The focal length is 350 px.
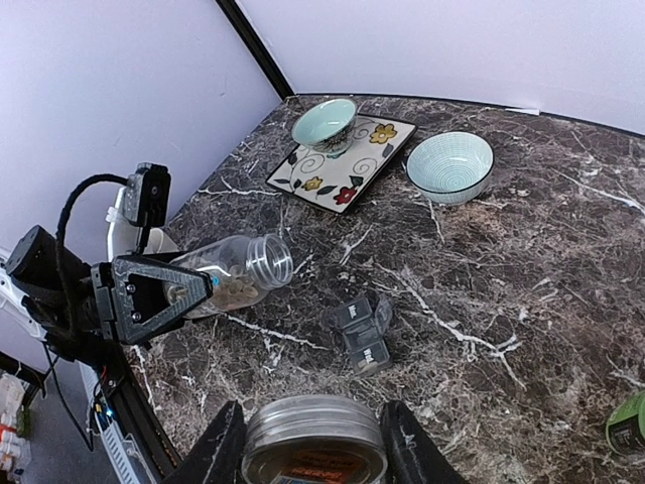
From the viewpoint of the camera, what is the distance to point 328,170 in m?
0.568

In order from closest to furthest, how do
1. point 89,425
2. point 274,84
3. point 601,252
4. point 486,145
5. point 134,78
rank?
point 601,252
point 486,145
point 89,425
point 134,78
point 274,84

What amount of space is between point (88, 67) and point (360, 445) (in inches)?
31.58

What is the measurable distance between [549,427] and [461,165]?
32.3cm

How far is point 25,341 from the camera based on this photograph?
0.609 meters

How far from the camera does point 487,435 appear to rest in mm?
252

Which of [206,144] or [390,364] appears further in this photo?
[206,144]

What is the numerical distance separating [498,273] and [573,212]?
128 mm

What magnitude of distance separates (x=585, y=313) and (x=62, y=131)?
0.899 meters

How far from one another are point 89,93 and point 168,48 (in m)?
0.211

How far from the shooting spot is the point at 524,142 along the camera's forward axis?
42.1 cm

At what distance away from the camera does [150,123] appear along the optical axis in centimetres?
69.6

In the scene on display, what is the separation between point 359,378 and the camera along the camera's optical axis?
0.347m

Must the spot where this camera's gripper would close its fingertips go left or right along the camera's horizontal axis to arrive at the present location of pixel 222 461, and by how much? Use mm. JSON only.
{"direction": "left", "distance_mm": 21}

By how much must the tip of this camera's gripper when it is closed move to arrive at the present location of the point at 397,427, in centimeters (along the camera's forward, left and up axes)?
(-1.6, -2.1, 0.5)

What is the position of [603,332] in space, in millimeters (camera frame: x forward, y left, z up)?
(244, -281, -87)

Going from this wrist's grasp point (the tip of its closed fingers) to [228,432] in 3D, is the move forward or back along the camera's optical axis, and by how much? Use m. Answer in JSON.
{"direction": "back", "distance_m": 0.019}

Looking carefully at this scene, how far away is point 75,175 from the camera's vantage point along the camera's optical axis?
0.610 metres

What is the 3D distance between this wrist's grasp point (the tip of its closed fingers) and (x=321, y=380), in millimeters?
289

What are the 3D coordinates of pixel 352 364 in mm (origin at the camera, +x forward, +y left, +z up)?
(339, -40, -125)

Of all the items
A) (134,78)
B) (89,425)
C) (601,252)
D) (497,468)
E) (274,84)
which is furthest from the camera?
(274,84)

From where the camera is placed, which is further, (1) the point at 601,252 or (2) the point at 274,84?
(2) the point at 274,84

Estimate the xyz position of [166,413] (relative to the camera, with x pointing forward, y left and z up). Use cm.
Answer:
(42.8, 21.2, -24.8)

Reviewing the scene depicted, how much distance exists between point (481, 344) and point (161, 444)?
1.423 feet

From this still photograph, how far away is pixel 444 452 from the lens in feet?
0.855

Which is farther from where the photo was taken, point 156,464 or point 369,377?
point 156,464

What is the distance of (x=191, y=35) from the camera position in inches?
27.09
